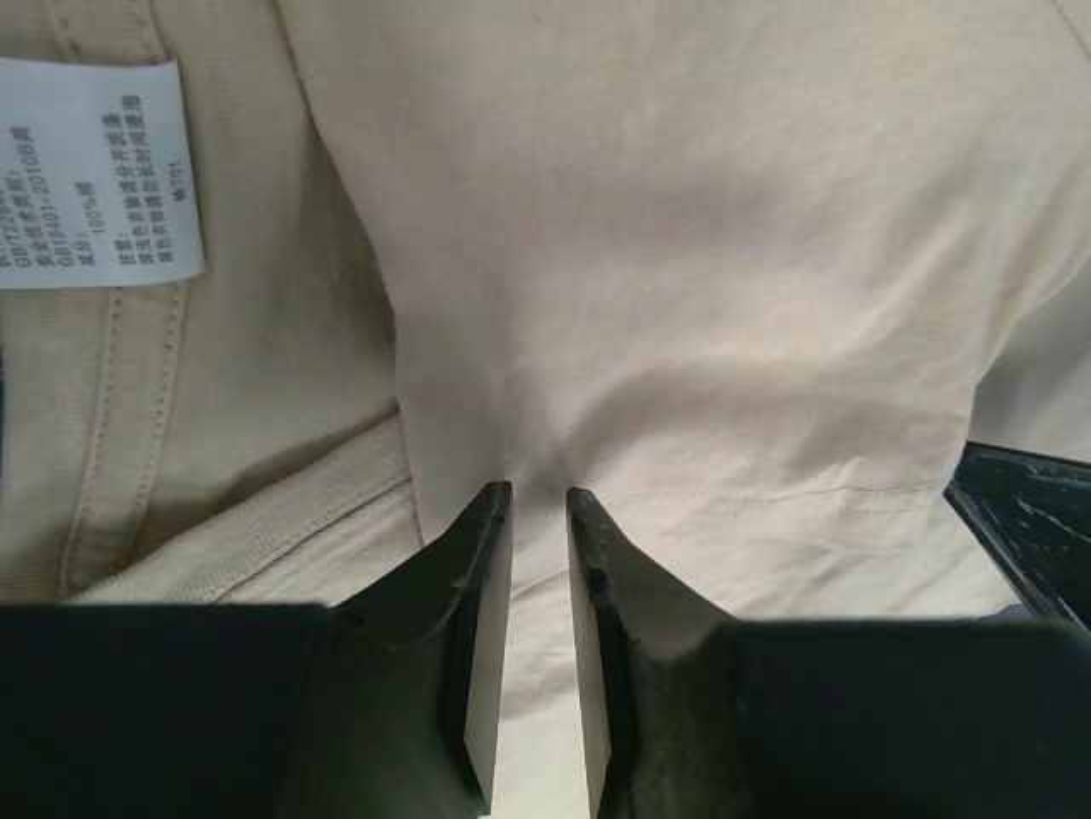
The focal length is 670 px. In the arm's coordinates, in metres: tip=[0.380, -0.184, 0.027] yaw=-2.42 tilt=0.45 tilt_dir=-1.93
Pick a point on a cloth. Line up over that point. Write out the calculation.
Cloth: at (713, 265)
Where the gripper would land: (528, 482)
Gap right in the image ≈ 0.040 m
Gap up in the image ≈ 0.047 m
Image right, in the arm's axes = (cos(yaw), sin(yaw)) = (cos(-2.42), sin(-2.42)) = (-0.751, -0.661)
Image up, in the arm's axes = (-sin(yaw), cos(yaw)) = (0.661, -0.751)
Move = gap right · image right + gap up · image up = 0.040 · (-0.751, -0.661) + 0.047 · (0.661, -0.751) = (0.001, -0.062) m
Target = tip + move = (0.380, -0.184) + (0.001, -0.062) = (0.381, -0.246) m
Length of the move = √(0.001² + (-0.062)²) = 0.062 m
Lined up before moving (within 0.02 m)? 0.062 ≥ 0.02, so no
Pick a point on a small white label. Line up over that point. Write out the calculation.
Small white label: at (96, 174)
Where the gripper would land: (528, 482)
Gap right in the image ≈ -0.060 m
Gap up in the image ≈ 0.078 m
Image right, in the arm's axes = (cos(yaw), sin(yaw)) = (cos(-2.42), sin(-2.42)) = (-0.751, -0.661)
Image up, in the arm's axes = (-sin(yaw), cos(yaw)) = (0.661, -0.751)
Move = gap right · image right + gap up · image up = -0.060 · (-0.751, -0.661) + 0.078 · (0.661, -0.751) = (0.097, -0.019) m
Target = tip + move = (0.380, -0.184) + (0.097, -0.019) = (0.477, -0.203) m
Length of the move = √(0.097² + (-0.019)²) = 0.099 m
Lined up before moving (within 0.02 m)? 0.099 ≥ 0.02, so no
